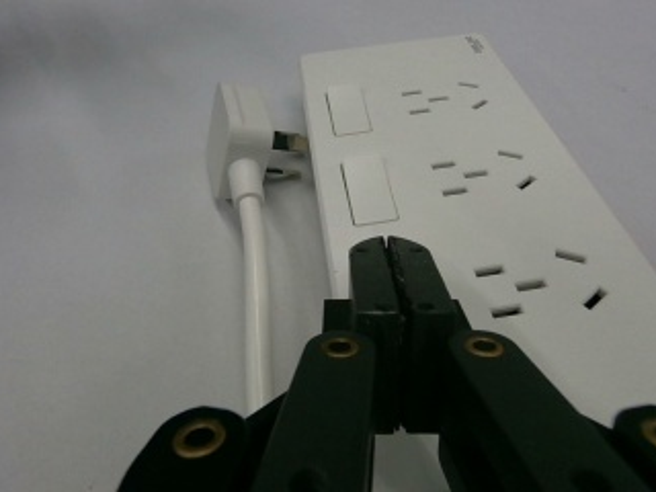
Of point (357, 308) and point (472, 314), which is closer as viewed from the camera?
point (357, 308)

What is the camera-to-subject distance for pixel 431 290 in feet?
0.261

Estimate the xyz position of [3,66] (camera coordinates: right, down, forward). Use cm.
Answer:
(-18.9, -10.5, 26.7)

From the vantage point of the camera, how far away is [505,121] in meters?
0.157

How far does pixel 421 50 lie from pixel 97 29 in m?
0.218

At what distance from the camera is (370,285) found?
0.084 metres

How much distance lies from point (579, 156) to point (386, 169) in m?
0.090

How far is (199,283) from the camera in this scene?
0.155 m

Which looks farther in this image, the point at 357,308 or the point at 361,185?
the point at 361,185

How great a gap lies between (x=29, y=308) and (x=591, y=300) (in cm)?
17.4

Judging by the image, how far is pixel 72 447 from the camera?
0.404 ft

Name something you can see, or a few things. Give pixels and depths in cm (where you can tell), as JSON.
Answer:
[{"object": "cord", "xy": [255, 277]}, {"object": "power strip", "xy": [517, 185], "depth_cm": 13.7}, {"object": "plug", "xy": [232, 144], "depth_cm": 15.3}]

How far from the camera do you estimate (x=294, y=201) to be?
175mm

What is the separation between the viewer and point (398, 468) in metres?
0.090

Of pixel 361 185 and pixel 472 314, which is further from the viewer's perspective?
pixel 361 185

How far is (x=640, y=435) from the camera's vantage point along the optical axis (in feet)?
0.173

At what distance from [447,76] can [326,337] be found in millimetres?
143

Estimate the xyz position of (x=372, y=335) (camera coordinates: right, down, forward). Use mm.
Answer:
(8, 15, 76)
